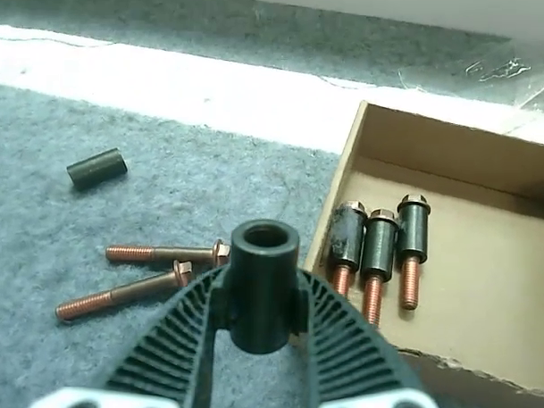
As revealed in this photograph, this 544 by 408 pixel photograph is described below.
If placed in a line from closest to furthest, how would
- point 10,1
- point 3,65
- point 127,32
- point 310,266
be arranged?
point 310,266 < point 3,65 < point 127,32 < point 10,1

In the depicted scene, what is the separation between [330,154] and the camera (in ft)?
0.983

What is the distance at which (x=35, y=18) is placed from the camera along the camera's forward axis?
400 millimetres

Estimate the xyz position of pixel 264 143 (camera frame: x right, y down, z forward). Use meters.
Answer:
(-0.005, -0.046, 0.305)

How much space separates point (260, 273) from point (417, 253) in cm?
15.8

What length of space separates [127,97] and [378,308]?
0.254m

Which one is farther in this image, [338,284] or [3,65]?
[3,65]

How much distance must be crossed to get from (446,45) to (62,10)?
385 millimetres

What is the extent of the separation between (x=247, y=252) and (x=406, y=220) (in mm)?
170

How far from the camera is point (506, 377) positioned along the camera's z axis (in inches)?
8.07

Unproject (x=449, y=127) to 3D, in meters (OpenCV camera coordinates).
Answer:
(0.113, -0.049, 0.254)

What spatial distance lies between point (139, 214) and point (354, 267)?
13.9cm

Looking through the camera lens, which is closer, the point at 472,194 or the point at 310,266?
the point at 310,266

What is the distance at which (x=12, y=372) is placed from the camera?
0.667 feet

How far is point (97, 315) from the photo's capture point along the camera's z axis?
222mm

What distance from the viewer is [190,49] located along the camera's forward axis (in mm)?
376

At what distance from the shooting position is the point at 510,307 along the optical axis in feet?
0.747

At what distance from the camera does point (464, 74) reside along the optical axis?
36.5 centimetres

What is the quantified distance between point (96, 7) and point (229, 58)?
0.160 m

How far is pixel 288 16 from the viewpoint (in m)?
0.418

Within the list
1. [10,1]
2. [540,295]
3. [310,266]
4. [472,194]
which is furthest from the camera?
[10,1]

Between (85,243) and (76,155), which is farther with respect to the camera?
(76,155)

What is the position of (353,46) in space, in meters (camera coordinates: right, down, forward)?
(0.079, -0.152, 0.388)
